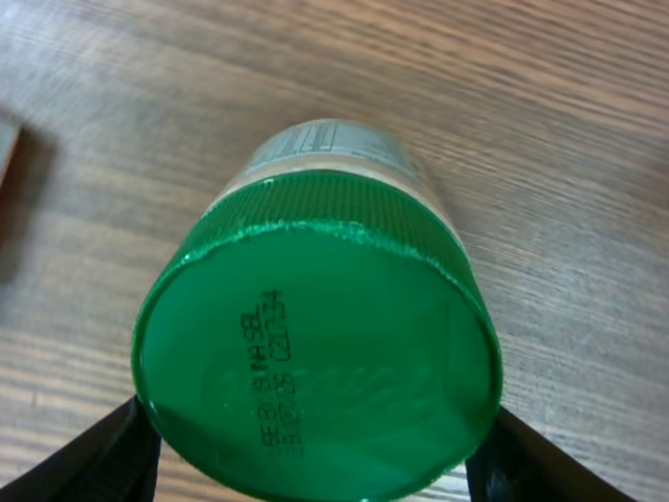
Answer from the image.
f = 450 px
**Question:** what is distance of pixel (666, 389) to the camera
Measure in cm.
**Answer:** 19.1 centimetres.

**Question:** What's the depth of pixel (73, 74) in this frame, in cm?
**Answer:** 14.3 centimetres.

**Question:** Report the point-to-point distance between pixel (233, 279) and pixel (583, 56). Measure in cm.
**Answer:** 15.1 centimetres.

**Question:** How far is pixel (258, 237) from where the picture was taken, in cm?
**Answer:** 6.9 centimetres.

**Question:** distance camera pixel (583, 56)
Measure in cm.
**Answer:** 15.8 centimetres.

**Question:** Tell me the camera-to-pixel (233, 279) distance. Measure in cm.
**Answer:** 7.2 centimetres.

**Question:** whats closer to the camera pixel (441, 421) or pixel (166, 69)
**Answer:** Pixel (441, 421).

